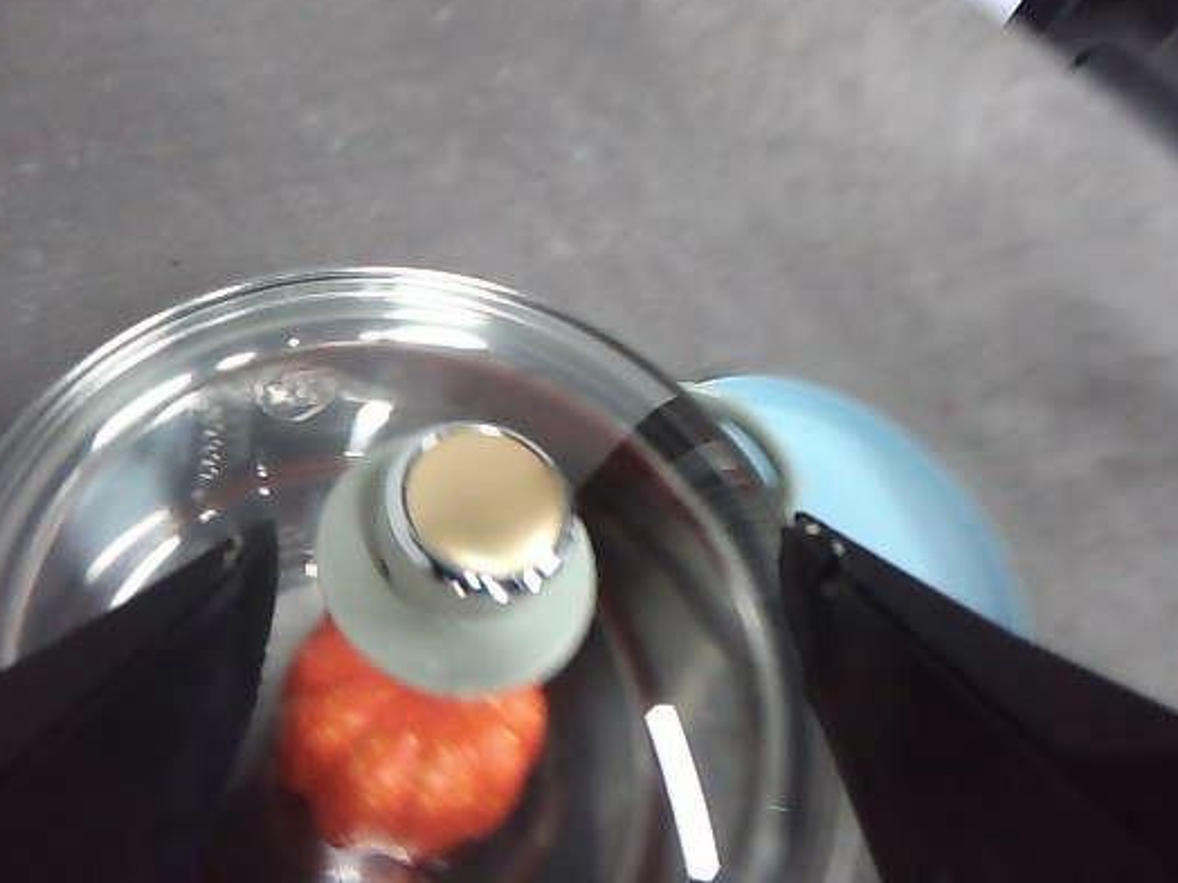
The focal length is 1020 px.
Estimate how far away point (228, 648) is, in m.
0.112
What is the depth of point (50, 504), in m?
0.278
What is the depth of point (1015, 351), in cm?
64.6
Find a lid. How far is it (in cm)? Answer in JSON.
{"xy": [563, 495], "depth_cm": 24.9}
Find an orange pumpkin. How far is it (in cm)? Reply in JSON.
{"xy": [408, 771], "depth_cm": 26.9}
